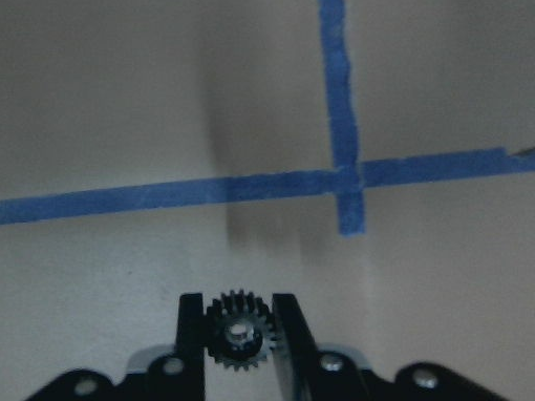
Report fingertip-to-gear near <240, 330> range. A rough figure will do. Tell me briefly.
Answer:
About 1 centimeter from the gear near <240, 330>.
